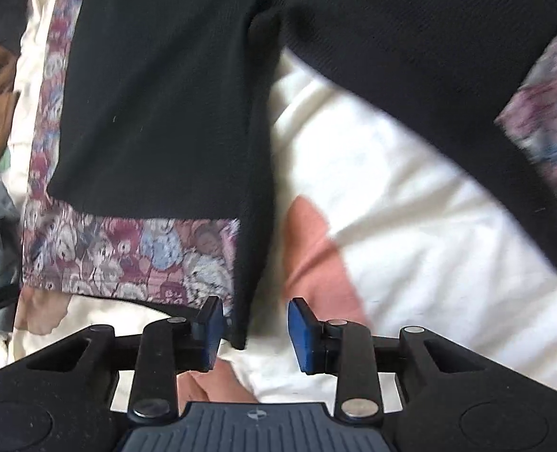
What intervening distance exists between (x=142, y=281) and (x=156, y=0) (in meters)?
0.235

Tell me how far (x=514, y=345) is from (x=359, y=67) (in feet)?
0.526

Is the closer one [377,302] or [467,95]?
[467,95]

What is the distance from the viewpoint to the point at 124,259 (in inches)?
9.96

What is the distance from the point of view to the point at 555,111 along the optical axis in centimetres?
12.7

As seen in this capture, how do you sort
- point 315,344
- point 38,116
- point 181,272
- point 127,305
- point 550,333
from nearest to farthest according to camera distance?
point 315,344, point 550,333, point 181,272, point 127,305, point 38,116

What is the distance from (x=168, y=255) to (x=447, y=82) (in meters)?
0.199

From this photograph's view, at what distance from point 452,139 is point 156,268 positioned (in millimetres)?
202

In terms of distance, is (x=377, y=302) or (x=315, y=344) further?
(x=377, y=302)

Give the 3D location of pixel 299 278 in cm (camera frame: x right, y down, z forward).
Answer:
(1.2, 2.9, 19.5)

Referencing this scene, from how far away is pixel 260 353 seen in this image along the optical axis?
209 mm

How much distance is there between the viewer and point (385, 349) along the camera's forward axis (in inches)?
3.58

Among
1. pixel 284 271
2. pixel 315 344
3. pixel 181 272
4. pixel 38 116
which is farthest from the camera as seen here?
pixel 38 116

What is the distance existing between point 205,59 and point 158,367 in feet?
0.648

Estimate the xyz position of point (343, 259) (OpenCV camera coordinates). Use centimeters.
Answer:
(3.4, 1.8, 18.2)

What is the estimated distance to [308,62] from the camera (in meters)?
0.177

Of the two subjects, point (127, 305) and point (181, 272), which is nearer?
point (181, 272)

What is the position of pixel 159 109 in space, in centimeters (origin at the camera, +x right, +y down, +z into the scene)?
(-8.4, -8.2, 23.1)

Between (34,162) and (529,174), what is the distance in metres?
0.451

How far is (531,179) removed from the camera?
0.445 ft

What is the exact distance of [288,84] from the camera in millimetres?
190

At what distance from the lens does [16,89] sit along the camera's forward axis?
391mm

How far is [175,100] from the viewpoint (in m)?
0.222
